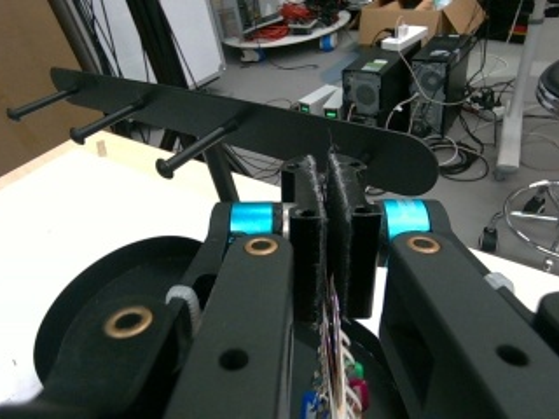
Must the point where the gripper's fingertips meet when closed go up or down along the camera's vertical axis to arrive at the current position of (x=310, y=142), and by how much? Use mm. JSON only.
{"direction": "up", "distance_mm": 33}

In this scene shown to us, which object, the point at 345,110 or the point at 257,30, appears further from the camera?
the point at 257,30

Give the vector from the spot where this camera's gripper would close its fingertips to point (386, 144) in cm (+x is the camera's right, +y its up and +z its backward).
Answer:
(2.5, 2.9, -1.8)

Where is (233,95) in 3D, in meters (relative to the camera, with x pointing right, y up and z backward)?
(-0.281, 0.700, -2.329)

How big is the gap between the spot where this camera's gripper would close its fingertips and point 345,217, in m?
0.025

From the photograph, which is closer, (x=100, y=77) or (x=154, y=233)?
(x=100, y=77)

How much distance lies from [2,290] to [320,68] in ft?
7.649

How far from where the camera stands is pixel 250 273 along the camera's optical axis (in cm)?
6.7

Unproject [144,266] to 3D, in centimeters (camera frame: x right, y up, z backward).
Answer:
(-13.0, -5.5, -36.9)

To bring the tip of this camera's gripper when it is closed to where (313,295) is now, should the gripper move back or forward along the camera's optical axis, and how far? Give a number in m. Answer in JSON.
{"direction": "back", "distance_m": 0.021}

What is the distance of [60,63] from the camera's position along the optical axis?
1.687m

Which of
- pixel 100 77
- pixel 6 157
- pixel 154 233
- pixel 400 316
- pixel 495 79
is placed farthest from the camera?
pixel 495 79

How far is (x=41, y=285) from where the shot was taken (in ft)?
1.248

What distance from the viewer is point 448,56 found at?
4.631ft

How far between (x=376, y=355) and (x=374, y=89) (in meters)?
1.309

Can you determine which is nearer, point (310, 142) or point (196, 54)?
point (310, 142)

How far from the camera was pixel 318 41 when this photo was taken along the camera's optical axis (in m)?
2.855

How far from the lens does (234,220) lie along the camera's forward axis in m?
0.094

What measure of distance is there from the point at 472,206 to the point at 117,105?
129.8 centimetres

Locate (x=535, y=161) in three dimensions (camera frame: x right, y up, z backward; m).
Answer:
(0.961, 0.180, -1.390)

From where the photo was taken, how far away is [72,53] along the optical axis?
5.608ft

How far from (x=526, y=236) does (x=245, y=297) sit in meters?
1.281

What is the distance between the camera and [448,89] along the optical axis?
4.748ft

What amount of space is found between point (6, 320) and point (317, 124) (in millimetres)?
364

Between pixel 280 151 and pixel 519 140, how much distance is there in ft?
5.049

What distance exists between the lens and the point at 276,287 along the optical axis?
0.064m

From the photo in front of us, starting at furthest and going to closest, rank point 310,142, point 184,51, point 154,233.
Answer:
point 184,51, point 154,233, point 310,142
